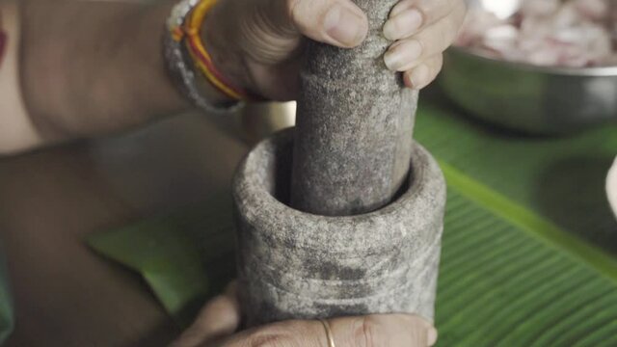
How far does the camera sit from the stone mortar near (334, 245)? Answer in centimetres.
The depth is 46.0 cm.
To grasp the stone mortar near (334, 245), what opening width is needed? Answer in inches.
Maybe 3.6 in.
